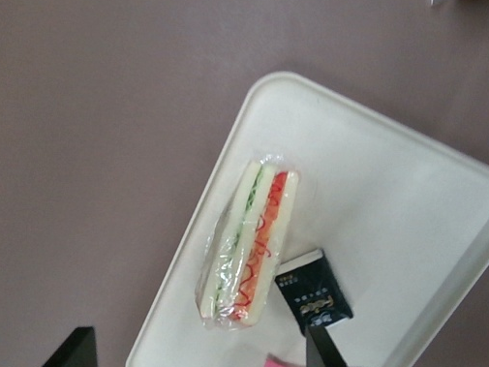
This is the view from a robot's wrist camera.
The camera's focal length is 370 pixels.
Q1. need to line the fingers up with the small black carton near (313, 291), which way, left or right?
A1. I'm going with right.

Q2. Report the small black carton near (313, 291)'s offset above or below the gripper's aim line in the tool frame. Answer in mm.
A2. The gripper's vertical error to the small black carton near (313, 291), expressed in its own frame, is 53 mm down.

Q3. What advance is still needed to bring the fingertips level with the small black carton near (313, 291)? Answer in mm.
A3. The small black carton near (313, 291) is 184 mm ahead.

